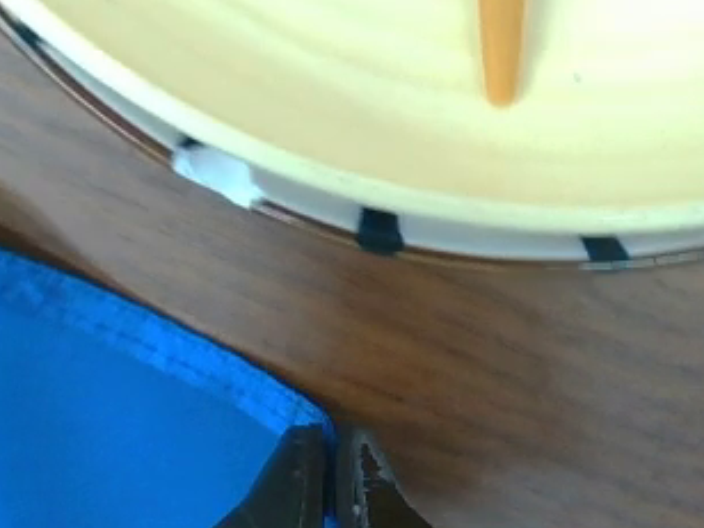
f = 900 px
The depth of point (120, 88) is 108 mm.
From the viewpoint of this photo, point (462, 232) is 122 mm away.
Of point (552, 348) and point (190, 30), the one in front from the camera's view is point (190, 30).
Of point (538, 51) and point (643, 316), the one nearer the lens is point (538, 51).
